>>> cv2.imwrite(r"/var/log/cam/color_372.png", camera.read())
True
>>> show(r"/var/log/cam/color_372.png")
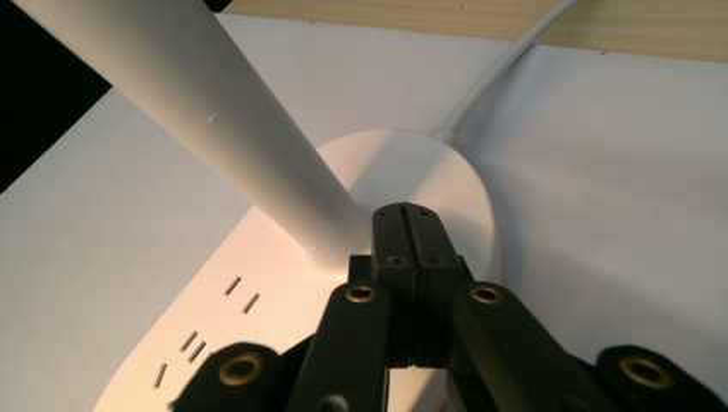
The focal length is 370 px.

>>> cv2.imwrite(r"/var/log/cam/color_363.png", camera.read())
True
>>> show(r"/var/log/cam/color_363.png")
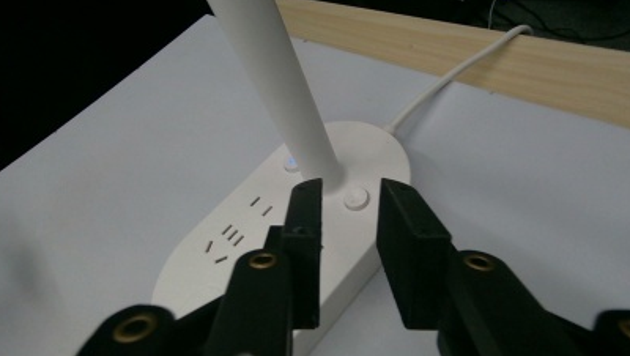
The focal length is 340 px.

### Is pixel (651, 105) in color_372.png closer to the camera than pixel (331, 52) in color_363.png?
yes

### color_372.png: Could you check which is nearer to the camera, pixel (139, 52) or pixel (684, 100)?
pixel (139, 52)

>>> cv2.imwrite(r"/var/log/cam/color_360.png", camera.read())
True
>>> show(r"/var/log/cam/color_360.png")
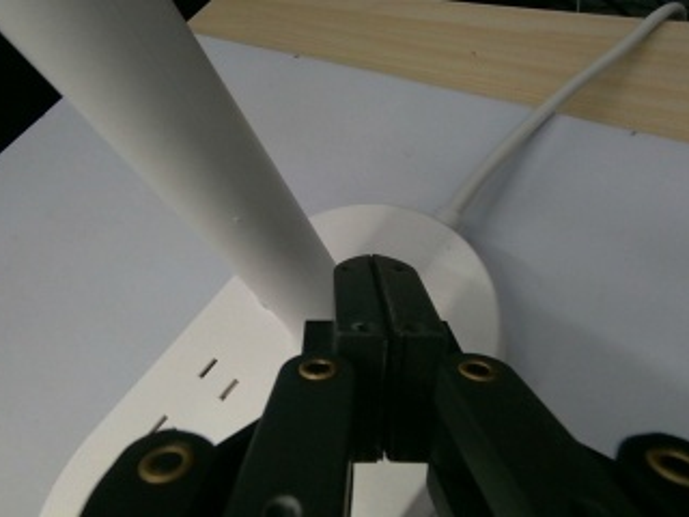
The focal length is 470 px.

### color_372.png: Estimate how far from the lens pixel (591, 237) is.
approx. 128 mm

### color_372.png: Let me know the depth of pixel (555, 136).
approx. 154 mm

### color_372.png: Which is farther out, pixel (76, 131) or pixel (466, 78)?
pixel (76, 131)

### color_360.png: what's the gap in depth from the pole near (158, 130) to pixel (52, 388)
approx. 143 mm

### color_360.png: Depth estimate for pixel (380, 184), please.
approx. 220 mm

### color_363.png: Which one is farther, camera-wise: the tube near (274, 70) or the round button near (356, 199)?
the round button

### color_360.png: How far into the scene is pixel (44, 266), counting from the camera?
approx. 272 mm

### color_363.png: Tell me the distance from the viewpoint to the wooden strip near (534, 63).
approx. 278 mm

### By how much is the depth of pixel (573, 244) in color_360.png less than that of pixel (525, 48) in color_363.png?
117 mm

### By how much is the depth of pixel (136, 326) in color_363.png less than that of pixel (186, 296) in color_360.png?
160 mm

